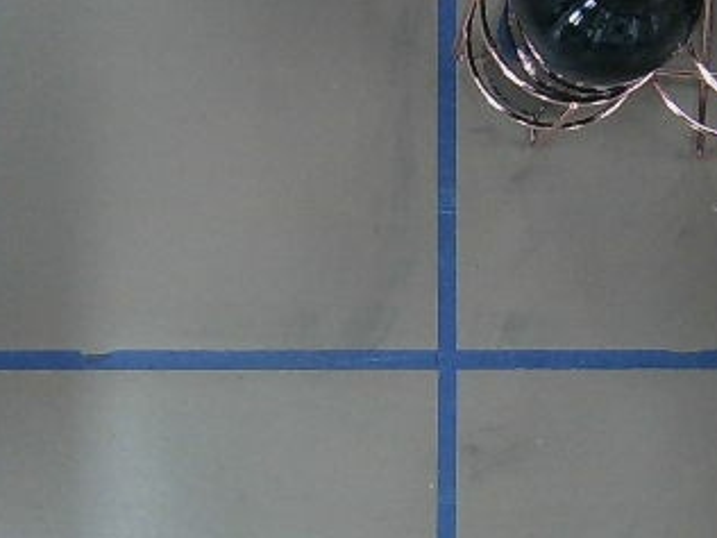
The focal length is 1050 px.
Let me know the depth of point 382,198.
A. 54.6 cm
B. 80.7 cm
A. 54.6 cm
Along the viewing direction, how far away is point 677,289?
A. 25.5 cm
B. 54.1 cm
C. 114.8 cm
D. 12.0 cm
B. 54.1 cm
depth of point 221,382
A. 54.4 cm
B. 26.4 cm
A. 54.4 cm
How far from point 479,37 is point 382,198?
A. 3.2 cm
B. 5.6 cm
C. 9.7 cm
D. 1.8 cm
C. 9.7 cm
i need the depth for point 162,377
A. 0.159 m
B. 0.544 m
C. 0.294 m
B. 0.544 m
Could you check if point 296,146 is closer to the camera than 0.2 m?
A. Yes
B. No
B. No
